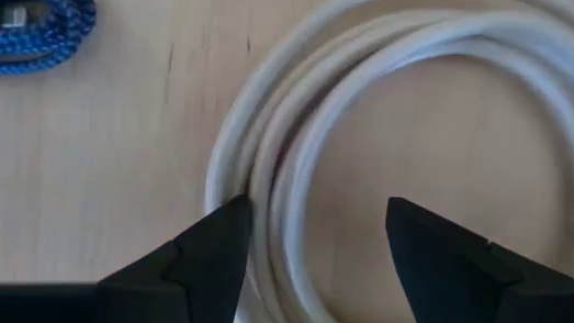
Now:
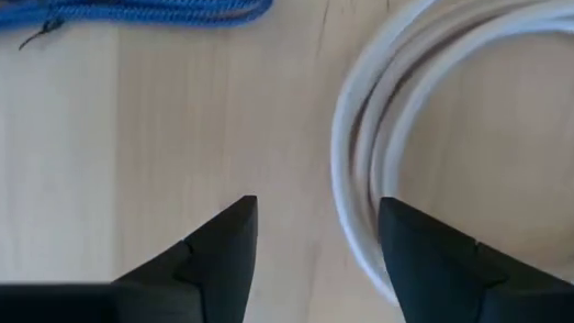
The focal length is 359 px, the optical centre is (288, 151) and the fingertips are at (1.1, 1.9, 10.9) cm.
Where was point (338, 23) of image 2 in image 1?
[187, 69]
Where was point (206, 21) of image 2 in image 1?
out of view
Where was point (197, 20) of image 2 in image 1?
out of view
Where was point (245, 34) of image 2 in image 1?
[52, 83]
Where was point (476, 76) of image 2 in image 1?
[372, 110]
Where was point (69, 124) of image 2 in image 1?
out of view
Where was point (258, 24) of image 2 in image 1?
[70, 70]
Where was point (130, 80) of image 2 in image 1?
out of view
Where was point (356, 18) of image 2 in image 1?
[210, 61]
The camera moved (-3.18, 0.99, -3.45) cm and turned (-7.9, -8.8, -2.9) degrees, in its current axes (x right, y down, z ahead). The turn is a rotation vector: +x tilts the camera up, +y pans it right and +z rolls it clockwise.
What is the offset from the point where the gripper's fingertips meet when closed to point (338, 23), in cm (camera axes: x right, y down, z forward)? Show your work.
In image 1: (187, 69)
Lens distortion: small
With the camera's turn undone = (187, 69) rotated by (7.9, 8.8, 2.9) degrees = (247, 14)
Shift in x = 247 - 338 = -91 px
Pixels from centre = 247 - 288 = -41 px
Depth = (focal length × move right - pixels from centre × move ahead) / shift = (359 × (-3.18) - (-41) × (-3.45)) / (-91) = (-1141.62 - 141.45) / (-91) = -1283.07 / (-91) = 14.1 cm
Right of the camera = (x - centre x) × depth / focal length = (338 - 288) × 14.1 / 359 = 2.0 cm
Down from the camera = (y - centre y) × depth / focal length = (23 - 151) × 14.1 / 359 = -5.0 cm
Offset = (right, down, depth) - fingertips = (2.0, -5.0, 14.1) - (1.1, 1.9, 10.9) = (0.9, -6.9, 3.2) cm
Between the fingers? no
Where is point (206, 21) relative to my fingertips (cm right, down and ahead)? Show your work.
In image 1: out of view, so can't triangulate
Depth by eye ≈ 13.4 cm
Right of the camera = (x - centre x) × depth / focal length = (206 - 288) × 13.4 / 359 = -3.1 cm
Down from the camera = (y - centre y) × depth / focal length = (21 - 151) × 13.4 / 359 = -4.9 cm
Offset = (right, down, depth) - fingertips = (-3.1, -4.9, 13.4) - (1.1, 1.9, 10.9) = (-4.2, -6.8, 2.5) cm
Between the fingers? no
